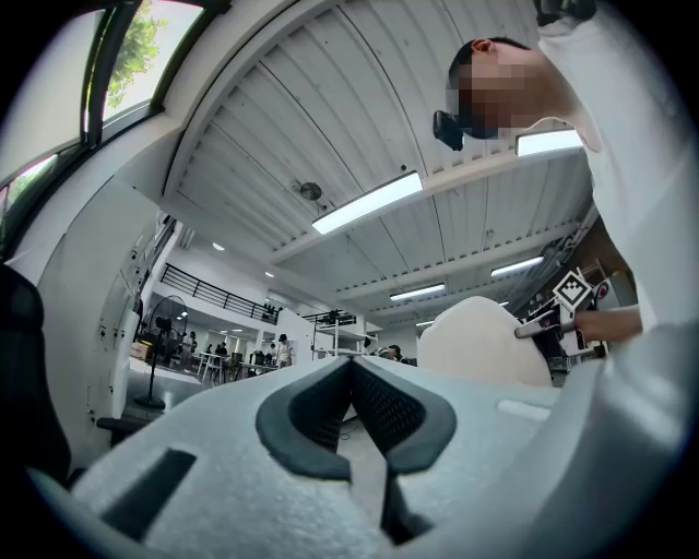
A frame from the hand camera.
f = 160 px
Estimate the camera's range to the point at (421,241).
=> 2.53 m, roughly.
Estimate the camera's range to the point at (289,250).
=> 2.45 m, roughly.
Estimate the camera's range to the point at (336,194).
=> 1.85 m, roughly.
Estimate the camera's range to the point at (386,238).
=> 2.49 m, roughly.
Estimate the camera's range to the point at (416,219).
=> 2.15 m, roughly.
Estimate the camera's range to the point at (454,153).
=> 1.32 m, roughly.
